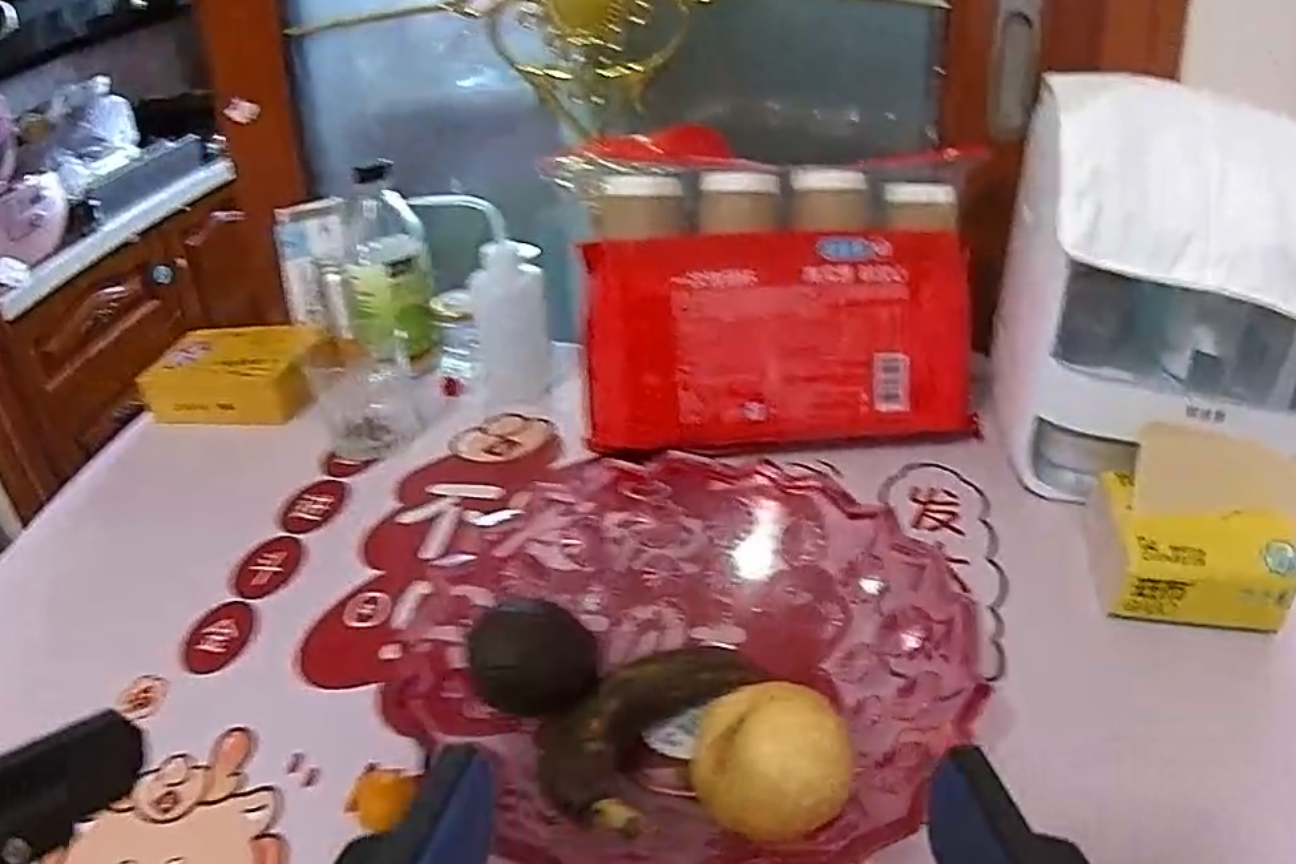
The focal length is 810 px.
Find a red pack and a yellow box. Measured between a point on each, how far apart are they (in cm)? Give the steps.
Red pack: pixel (776, 335), depth ~ 54.1 cm
Yellow box: pixel (223, 371), depth ~ 62.3 cm
Gap across the image ~ 48.2 cm
Depth gap = 62.3 - 54.1 = 8.2 cm
Straight-line distance = sqrt(gap across the image**2 + depth gap**2) = sqrt(48.2**2 + 8.2**2) = 48.9 cm
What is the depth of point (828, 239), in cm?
52.0
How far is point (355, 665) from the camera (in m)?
0.439
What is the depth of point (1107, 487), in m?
0.491
